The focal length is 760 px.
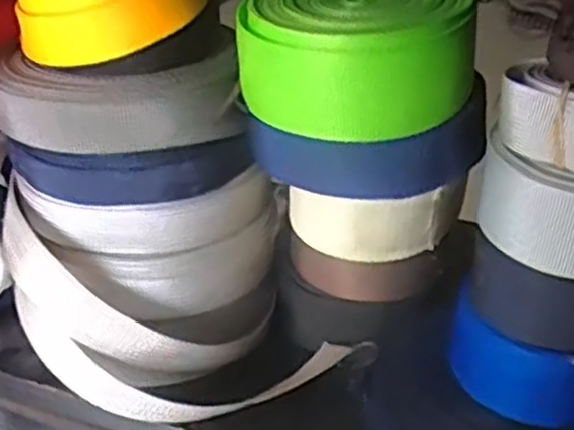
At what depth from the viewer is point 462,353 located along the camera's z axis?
0.35 m

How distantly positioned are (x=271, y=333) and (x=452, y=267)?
106 mm

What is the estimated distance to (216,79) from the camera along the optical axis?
1.148 ft

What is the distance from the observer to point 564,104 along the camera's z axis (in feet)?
0.89

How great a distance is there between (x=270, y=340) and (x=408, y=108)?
16.4 cm

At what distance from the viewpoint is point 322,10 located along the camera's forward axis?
310mm

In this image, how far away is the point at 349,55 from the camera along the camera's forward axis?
28.4cm

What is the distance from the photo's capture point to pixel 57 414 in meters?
0.38

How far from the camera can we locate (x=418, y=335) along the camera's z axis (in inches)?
14.23

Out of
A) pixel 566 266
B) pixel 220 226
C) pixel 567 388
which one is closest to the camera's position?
pixel 566 266

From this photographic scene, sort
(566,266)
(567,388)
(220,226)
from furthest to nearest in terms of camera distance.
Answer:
(220,226), (567,388), (566,266)

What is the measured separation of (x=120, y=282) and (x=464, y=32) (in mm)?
189

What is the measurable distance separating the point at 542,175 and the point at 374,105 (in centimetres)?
6.9

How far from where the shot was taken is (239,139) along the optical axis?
14.21 inches

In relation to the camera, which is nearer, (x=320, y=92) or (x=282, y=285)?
(x=320, y=92)

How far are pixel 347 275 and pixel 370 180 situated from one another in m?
0.09

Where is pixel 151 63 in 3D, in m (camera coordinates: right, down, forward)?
(-0.062, -0.069, 0.348)

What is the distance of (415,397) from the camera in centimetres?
35.0

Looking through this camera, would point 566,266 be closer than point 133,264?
Yes

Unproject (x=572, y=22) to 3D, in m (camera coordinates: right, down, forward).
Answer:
(0.099, -0.067, 0.261)

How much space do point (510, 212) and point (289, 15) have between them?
119mm

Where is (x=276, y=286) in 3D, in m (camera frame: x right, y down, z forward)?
(-0.005, 0.038, 0.402)

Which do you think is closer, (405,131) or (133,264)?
(405,131)
